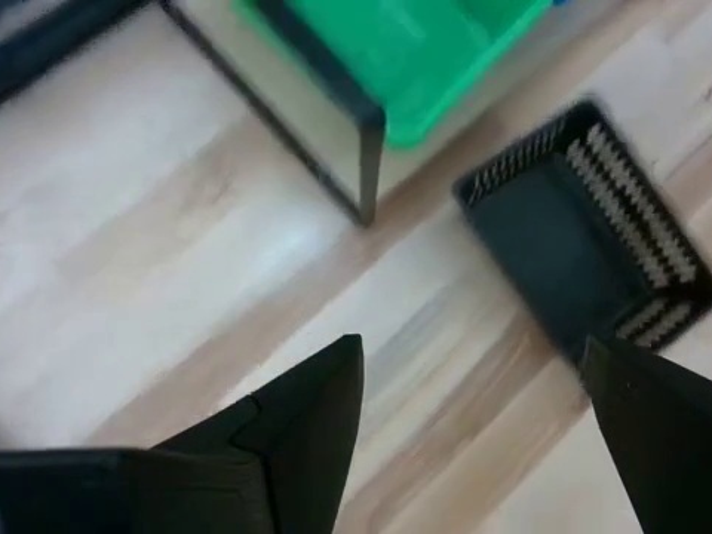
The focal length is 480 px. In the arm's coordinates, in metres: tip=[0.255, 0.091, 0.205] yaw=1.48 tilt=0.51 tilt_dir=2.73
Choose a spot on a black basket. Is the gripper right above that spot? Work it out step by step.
Black basket: at (568, 215)
Where the gripper would land: (390, 344)
Gap right in the picture: about 0.128 m
Gap up in the picture: about 0.092 m
Picture right, in the arm's axes = (cos(yaw), sin(yaw)) = (cos(1.48), sin(1.48)) = (0.091, 0.996)
Picture up, in the arm's axes = (-sin(yaw), cos(yaw)) = (-0.996, 0.091)
Move = gap right * picture right + gap up * picture up = 0.128 * (0.091, 0.996) + 0.092 * (-0.996, 0.091) = (-0.080, 0.136) m
Goal = tip + move = (0.255, 0.091) + (-0.080, 0.136) = (0.175, 0.227) m
Length of the move = sqrt((-0.080)^2 + 0.136^2) = 0.158 m
Lined up (within 0.02 m)? 0.158 >= 0.02, so no
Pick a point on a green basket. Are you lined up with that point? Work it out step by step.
Green basket: at (417, 46)
Where the gripper would land: (390, 344)
Gap right in the picture: about 0.007 m
Gap up in the picture: about 0.172 m
Picture right, in the arm's axes = (cos(yaw), sin(yaw)) = (cos(1.48), sin(1.48)) = (0.091, 0.996)
Picture up, in the arm's axes = (-sin(yaw), cos(yaw)) = (-0.996, 0.091)
Move = gap right * picture right + gap up * picture up = 0.007 * (0.091, 0.996) + 0.172 * (-0.996, 0.091) = (-0.171, 0.023) m
Goal = tip + move = (0.255, 0.091) + (-0.171, 0.023) = (0.084, 0.114) m
Length of the move = sqrt((-0.171)^2 + 0.023^2) = 0.173 m
Lined up (within 0.02 m)? 0.173 >= 0.02, so no
